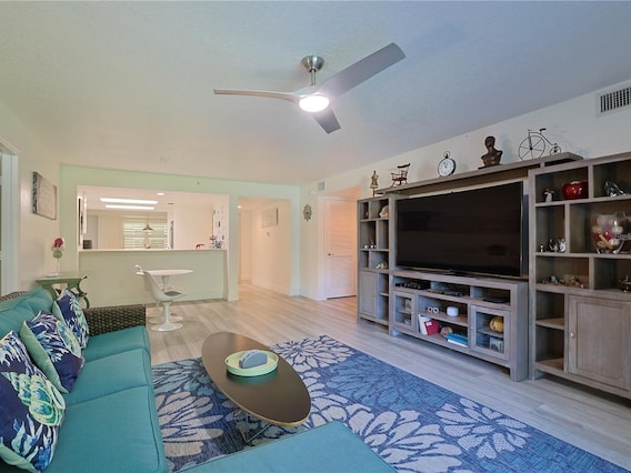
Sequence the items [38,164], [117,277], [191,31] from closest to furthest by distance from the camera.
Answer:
[191,31] < [38,164] < [117,277]

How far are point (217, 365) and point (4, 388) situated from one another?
124 cm

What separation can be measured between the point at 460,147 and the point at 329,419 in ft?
10.7

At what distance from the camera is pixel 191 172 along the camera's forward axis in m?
5.49

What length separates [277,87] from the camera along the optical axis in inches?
99.2

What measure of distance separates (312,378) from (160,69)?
270cm

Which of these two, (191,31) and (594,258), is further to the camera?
(594,258)

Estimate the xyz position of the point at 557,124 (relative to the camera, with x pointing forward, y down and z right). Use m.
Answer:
(3.02, -1.03, 2.23)

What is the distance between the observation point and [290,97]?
6.80 ft

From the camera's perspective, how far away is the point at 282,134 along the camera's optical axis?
11.9 ft

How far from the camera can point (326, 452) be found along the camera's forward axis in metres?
1.17

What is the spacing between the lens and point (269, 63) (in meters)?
2.19

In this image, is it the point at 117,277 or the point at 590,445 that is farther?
the point at 117,277

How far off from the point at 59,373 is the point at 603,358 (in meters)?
3.50

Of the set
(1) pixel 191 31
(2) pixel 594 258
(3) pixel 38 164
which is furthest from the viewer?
(3) pixel 38 164

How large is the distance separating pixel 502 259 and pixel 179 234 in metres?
8.35

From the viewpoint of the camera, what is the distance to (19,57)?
2.04 metres

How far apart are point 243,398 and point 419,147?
145 inches

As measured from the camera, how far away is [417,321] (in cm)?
366

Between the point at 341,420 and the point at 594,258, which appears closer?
the point at 341,420

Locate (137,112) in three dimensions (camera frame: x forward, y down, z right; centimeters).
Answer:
(294, -119, -172)

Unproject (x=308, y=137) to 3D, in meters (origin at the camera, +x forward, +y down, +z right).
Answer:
(3.74, -1.18, -0.09)

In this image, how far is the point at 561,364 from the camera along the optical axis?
2.70m
